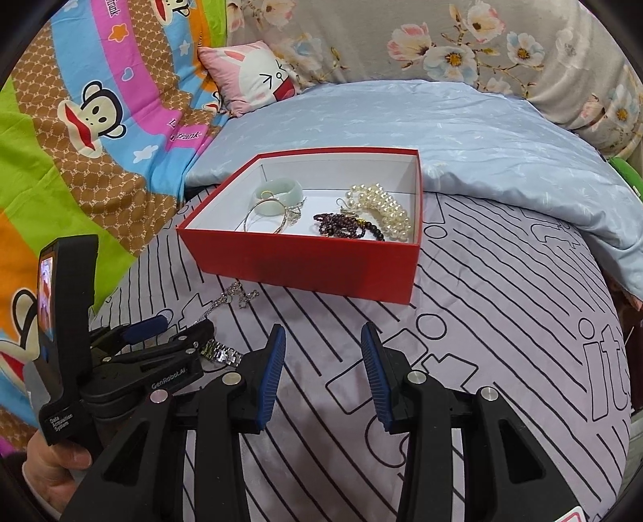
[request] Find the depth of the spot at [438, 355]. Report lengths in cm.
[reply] About 16.3 cm.
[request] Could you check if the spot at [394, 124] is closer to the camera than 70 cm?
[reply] yes
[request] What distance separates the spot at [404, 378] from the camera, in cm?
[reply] Somewhere near 7.6 cm.
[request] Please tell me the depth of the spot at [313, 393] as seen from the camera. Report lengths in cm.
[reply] 16.3 cm.
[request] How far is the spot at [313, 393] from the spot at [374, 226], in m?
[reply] My estimate is 0.177 m.
